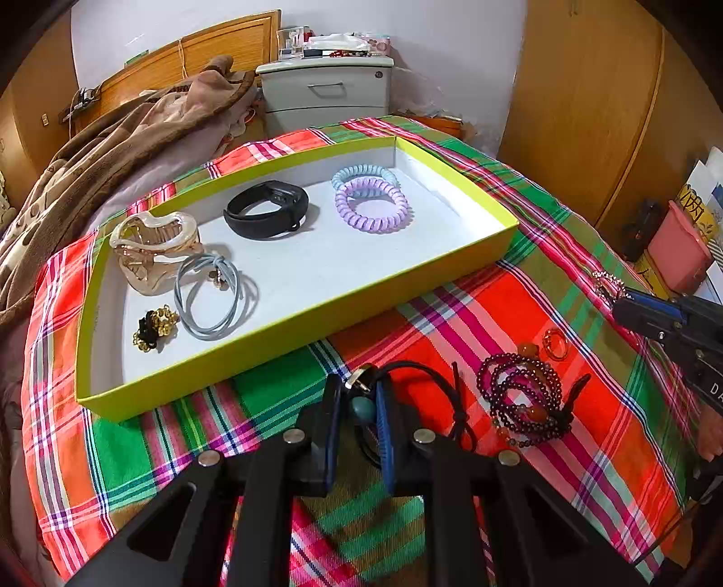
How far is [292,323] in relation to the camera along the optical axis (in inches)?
4.49

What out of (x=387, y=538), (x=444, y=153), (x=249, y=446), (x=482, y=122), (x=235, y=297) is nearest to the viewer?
(x=387, y=538)

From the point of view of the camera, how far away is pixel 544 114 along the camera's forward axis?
672 mm

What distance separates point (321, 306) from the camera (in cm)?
11.5

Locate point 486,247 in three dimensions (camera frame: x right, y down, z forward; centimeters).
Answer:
(7.6, -3.7, 14.9)

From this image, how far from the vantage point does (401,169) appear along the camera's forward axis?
240mm

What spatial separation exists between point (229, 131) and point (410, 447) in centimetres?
85.3

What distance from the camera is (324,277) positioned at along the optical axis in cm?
16.3

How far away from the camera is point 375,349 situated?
0.139m

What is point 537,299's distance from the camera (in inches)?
6.28

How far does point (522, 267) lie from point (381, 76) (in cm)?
77.3

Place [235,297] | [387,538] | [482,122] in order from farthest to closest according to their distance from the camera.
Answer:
[482,122], [235,297], [387,538]

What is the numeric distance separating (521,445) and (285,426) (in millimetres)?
114

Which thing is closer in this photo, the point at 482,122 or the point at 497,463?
the point at 497,463

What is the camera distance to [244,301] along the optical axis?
0.499ft

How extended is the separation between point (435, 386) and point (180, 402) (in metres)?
0.130

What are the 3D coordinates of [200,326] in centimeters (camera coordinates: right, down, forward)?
(-9.0, 0.9, 14.2)

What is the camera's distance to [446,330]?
14.5 cm

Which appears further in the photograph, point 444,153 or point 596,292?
point 444,153

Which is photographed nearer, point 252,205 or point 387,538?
point 387,538

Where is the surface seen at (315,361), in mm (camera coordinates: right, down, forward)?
(-21, 25, 135)

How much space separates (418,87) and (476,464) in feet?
3.980

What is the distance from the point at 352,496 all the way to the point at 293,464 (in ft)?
0.155
